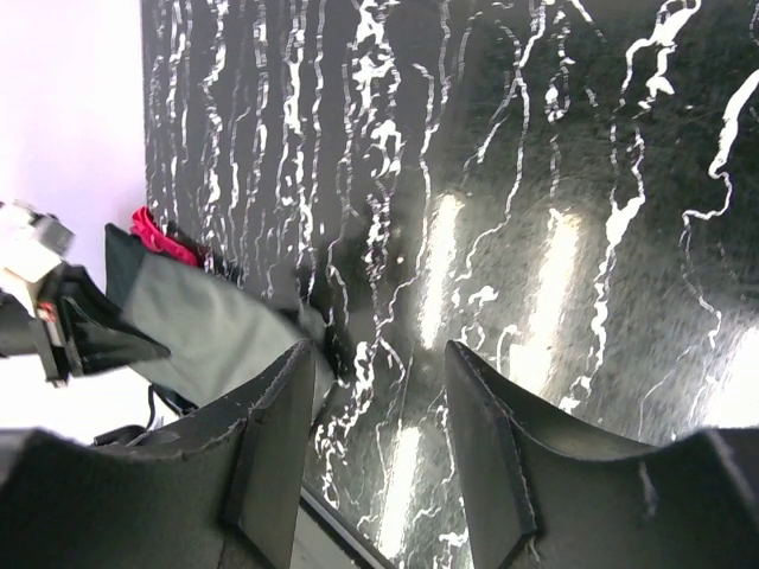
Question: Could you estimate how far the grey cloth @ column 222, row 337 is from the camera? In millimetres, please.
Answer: 476

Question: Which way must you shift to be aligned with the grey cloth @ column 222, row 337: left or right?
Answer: left

